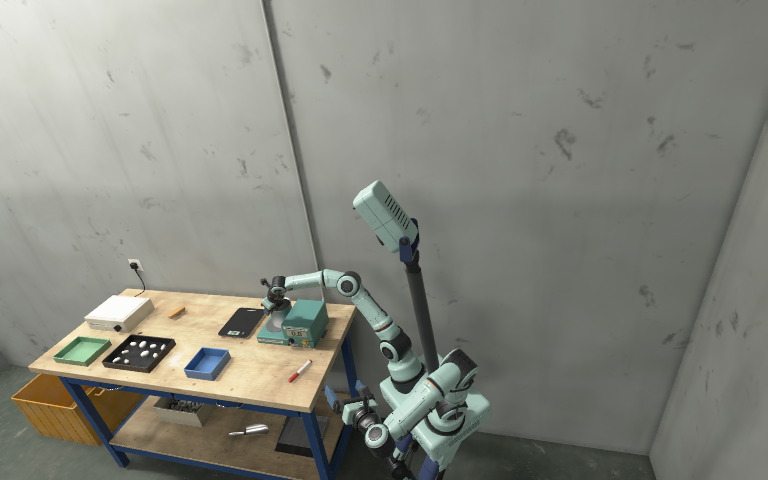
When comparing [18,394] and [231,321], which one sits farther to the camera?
[18,394]

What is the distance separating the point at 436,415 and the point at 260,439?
127.5 centimetres

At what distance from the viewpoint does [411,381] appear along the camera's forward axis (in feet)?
5.540

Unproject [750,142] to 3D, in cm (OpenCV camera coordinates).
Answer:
(125.0, -33.3, 141.0)

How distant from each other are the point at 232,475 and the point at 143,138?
1911mm

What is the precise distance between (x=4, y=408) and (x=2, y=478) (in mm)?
696

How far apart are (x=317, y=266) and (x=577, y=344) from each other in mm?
1328

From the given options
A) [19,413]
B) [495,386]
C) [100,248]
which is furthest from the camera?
[19,413]

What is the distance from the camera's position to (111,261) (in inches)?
97.81

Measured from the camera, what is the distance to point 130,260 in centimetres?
244.0

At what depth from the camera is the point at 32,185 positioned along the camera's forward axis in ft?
7.611

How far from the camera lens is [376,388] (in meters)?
2.497

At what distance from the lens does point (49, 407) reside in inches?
99.67

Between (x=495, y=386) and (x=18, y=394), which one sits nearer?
(x=495, y=386)

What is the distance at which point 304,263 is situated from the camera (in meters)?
2.140

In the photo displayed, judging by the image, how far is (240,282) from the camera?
7.604 ft

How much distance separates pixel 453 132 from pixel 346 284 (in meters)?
0.738

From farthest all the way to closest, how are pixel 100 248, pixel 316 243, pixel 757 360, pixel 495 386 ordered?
1. pixel 100 248
2. pixel 495 386
3. pixel 316 243
4. pixel 757 360

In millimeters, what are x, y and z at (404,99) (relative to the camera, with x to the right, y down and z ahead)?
(80, -547, 1608)

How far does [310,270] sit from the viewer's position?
2.154 m

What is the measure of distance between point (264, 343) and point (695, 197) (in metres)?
1.918

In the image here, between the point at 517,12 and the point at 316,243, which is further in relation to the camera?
the point at 316,243

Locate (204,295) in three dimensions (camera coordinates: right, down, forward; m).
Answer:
(-1.050, 0.325, 2.418)
